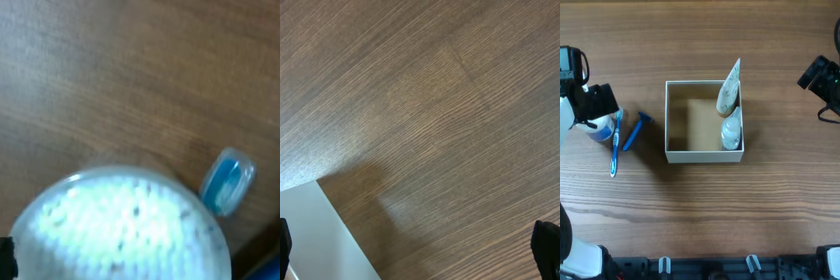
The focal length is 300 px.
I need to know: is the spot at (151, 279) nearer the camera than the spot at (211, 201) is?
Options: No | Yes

Yes

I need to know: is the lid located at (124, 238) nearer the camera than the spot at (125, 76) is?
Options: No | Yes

Yes

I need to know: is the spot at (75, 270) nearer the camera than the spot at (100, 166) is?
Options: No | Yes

Yes

